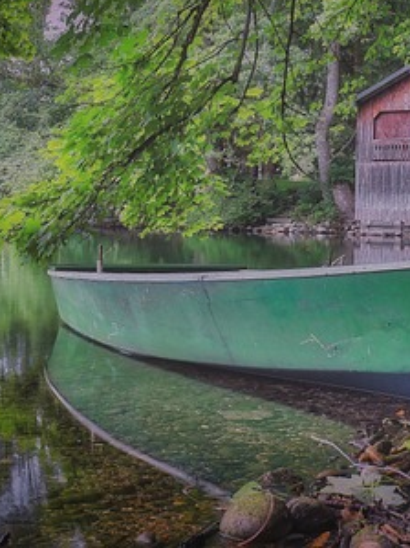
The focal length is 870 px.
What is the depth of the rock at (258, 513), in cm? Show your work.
Opposite edges: (219, 522), (289, 522)
Real size ~ 32.3 cm
Size in the image = 289 - 219 = 70 px
Depth = focal length * real size / size in the image = 870 * 32.3 / 70 = 401.4 cm
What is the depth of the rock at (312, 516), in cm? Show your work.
Opposite edges: (287, 515), (339, 515)
Real size ~ 23.7 cm
Size in the image = 339 - 287 = 52 px
Depth = focal length * real size / size in the image = 870 * 23.7 / 52 = 396.5 cm
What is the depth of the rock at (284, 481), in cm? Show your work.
Opposite edges: (259, 477), (305, 488)
Real size ~ 26.6 cm
Size in the image = sqrt((305 - 259)**2 + (488 - 477)**2) = 47 px
Depth = focal length * real size / size in the image = 870 * 26.6 / 47 = 492.4 cm
